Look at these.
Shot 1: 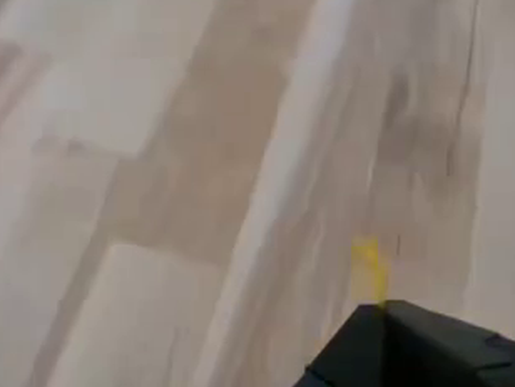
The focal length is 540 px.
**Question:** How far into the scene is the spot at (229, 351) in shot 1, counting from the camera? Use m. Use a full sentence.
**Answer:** The distance from the camera to the spot at (229, 351) in shot 1 is 0.184 m.

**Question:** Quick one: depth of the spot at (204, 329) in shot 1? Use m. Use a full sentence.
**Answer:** The camera's distance to the spot at (204, 329) in shot 1 comes out to 0.188 m.

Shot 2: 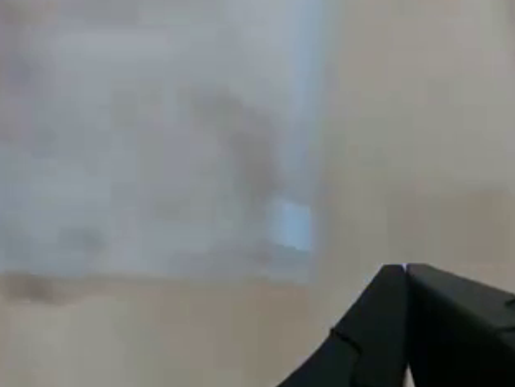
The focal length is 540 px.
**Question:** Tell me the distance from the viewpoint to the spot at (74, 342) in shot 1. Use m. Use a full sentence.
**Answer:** The estimated depth of the spot at (74, 342) in shot 1 from the camera is 0.186 m.

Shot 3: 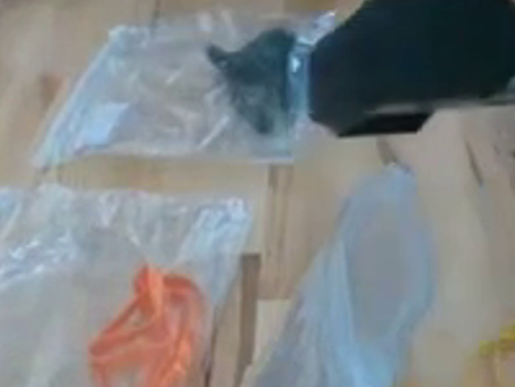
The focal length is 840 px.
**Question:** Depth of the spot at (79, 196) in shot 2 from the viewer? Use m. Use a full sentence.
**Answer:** The estimated depth of the spot at (79, 196) in shot 2 from the camera is 0.183 m.

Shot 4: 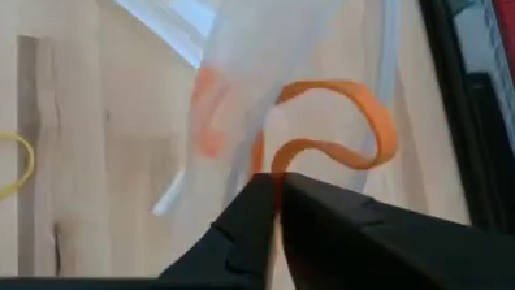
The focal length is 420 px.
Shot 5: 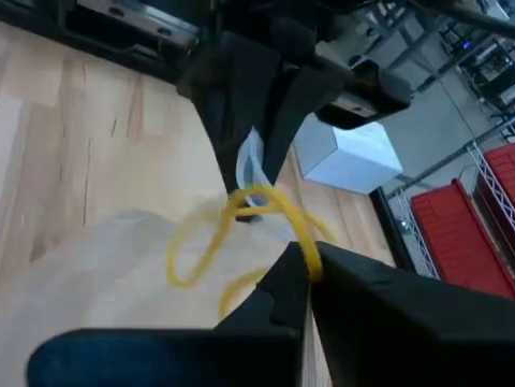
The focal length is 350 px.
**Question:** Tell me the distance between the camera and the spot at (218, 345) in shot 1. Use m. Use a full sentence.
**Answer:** In camera coordinates, the spot at (218, 345) in shot 1 has a depth of 0.185 m.

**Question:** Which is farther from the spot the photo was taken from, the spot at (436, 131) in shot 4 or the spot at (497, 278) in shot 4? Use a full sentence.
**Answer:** Depth comparison of the spot at (436, 131) in shot 4 and the spot at (497, 278) in shot 4: the farther is the spot at (436, 131) in shot 4.

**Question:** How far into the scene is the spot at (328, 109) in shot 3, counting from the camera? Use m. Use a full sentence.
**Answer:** The range from the camera to the spot at (328, 109) in shot 3 is 0.228 m.

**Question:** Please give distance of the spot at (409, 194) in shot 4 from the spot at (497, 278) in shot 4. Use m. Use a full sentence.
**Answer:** The distance separating the spot at (409, 194) in shot 4 and the spot at (497, 278) in shot 4 is roughly 0.325 m.

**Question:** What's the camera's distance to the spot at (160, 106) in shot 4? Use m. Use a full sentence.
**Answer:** The spot at (160, 106) in shot 4 has a depth from the camera of 0.253 m.

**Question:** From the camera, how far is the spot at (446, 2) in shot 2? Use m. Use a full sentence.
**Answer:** In camera coordinates, the spot at (446, 2) in shot 2 has a depth of 0.170 m.

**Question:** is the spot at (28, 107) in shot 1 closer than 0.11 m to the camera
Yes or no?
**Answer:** no

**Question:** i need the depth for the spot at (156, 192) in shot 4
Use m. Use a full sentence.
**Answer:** The spot at (156, 192) in shot 4 lies at roughly 0.241 m from the camera.

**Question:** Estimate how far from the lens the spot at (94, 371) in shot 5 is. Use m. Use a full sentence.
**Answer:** The picture puts the spot at (94, 371) in shot 5 at a depth of 0.036 m.

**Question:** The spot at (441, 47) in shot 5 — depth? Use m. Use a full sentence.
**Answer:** From the lens, the spot at (441, 47) in shot 5 is about 3.909 m away.

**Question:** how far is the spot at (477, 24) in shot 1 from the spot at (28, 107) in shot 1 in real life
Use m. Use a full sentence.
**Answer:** The direct distance between the spot at (28, 107) in shot 1 and the spot at (477, 24) in shot 1 works out to 0.208 m.

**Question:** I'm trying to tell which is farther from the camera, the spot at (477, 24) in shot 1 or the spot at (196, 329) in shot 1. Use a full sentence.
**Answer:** Of the spot at (477, 24) in shot 1 and the spot at (196, 329) in shot 1, the one sitting further away is the spot at (477, 24) in shot 1.

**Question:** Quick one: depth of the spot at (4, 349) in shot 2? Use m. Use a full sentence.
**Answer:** The spot at (4, 349) in shot 2 lies at roughly 0.188 m from the camera.

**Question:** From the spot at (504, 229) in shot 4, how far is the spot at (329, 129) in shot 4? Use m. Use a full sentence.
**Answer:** distance from the spot at (504, 229) in shot 4 to the spot at (329, 129) in shot 4 is roughly 0.191 m

